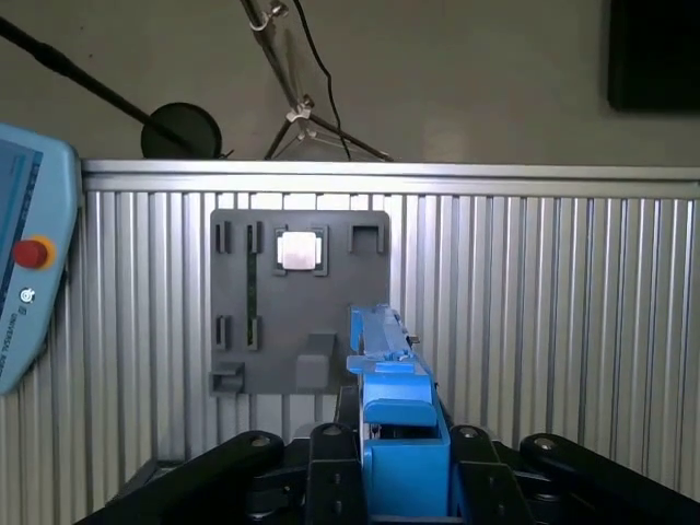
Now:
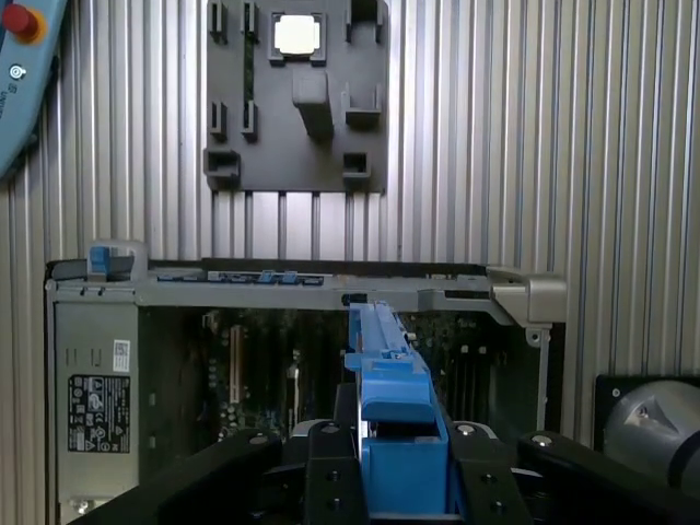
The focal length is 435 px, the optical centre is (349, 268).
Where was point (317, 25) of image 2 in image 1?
[319, 240]
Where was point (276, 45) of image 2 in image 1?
[278, 260]
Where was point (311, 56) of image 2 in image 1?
[313, 270]
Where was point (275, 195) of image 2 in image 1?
[278, 397]
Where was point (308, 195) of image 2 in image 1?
[311, 396]
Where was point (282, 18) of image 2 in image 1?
[284, 234]
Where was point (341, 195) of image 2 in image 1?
hidden
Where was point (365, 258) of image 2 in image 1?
hidden
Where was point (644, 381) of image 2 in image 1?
out of view
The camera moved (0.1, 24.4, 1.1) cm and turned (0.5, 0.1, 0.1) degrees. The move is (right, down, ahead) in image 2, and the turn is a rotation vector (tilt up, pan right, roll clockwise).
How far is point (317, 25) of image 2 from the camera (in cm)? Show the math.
Match in image 1: (319, 240)
Lens distortion: small
With the camera's turn undone = (319, 240) rotated by (-0.5, -0.1, -0.1) degrees = (318, 244)
Parallax in y = 244 - 25 = 219 px
Pixels from centre = 244 - 268 = -24 px
Depth = (focal length * move down - pixels from centre * move ahead) / parallax = (435 * 24.4 - (-24) * 1.1) / 219 = (10614 - (-26.4)) / 219 = 10640.4 / 219 = 48.6 cm
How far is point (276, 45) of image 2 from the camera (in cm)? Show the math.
Match in image 1: (278, 260)
Lens distortion: small
With the camera's turn undone = (278, 260) rotated by (-0.5, -0.1, -0.1) degrees = (277, 264)
Parallax in y = 264 - 45 = 219 px
Pixels from centre = 264 - 268 = -4 px
Depth = (focal length * move down - pixels from centre * move ahead) / parallax = (435 * 24.4 - (-4) * 1.1) / 219 = (10614 - (-4.4)) / 219 = 10618.4 / 219 = 48.5 cm
